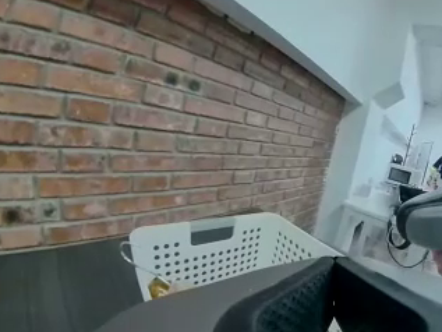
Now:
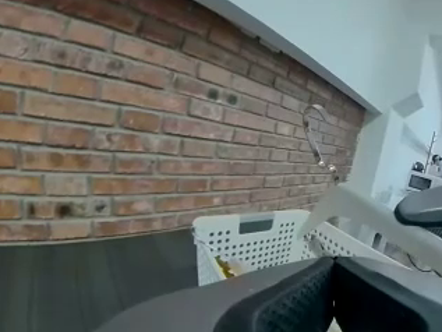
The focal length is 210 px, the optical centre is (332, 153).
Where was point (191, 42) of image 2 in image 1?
[147, 19]
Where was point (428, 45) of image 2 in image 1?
[411, 35]
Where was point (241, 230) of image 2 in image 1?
[194, 241]
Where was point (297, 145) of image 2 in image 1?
[270, 137]
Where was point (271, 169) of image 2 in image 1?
[240, 163]
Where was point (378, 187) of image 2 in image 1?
[358, 181]
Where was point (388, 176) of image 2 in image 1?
[367, 169]
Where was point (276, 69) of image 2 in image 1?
[246, 51]
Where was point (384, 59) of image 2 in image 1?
[365, 47]
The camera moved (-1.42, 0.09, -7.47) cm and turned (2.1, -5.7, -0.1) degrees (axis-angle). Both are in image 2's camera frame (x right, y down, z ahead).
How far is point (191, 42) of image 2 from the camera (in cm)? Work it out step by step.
Match in image 1: (147, 19)
Lens distortion: too large to triangulate
Depth by eye ≈ 49.7 cm
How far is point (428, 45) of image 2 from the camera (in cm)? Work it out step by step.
Match in image 1: (411, 35)
Lens distortion: too large to triangulate
Depth by eye ≈ 152.5 cm
